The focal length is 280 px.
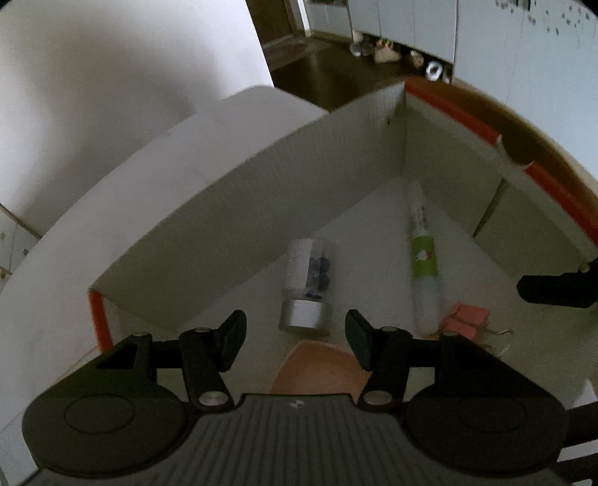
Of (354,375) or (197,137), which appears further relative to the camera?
(197,137)

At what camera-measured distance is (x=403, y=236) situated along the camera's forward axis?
0.224 metres

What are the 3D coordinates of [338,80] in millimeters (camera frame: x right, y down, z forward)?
(287, -1156, 1648)

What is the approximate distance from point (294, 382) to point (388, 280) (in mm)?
105

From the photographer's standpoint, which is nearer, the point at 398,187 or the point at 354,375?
the point at 354,375

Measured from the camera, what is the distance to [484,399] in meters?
0.047

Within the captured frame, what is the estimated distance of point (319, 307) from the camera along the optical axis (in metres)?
0.179

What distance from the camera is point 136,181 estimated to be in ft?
1.153

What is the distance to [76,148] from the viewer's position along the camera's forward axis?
29.24 inches

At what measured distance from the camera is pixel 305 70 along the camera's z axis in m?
1.808

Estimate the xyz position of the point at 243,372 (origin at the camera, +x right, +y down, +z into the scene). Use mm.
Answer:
(-41, 94, 198)

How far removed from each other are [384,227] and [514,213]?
0.112m

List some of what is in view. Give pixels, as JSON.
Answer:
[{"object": "clear capped jar", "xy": [308, 283]}]

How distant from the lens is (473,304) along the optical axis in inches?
7.27

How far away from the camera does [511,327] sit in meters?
0.167

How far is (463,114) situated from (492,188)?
0.055m

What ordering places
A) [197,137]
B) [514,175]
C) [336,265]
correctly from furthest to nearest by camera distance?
[197,137], [336,265], [514,175]

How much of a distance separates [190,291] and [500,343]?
0.243 meters
